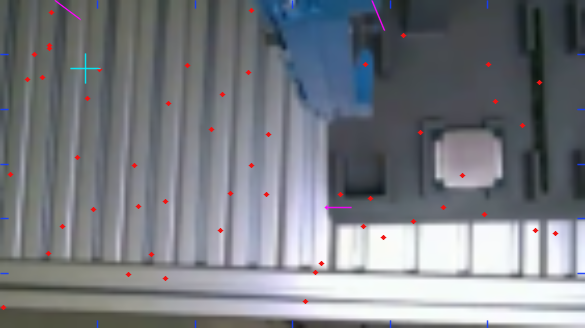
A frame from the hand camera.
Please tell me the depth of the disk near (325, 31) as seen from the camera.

16.0 cm.

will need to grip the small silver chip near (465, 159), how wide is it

4.2 cm.

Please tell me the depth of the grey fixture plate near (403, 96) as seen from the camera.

47.3 cm.

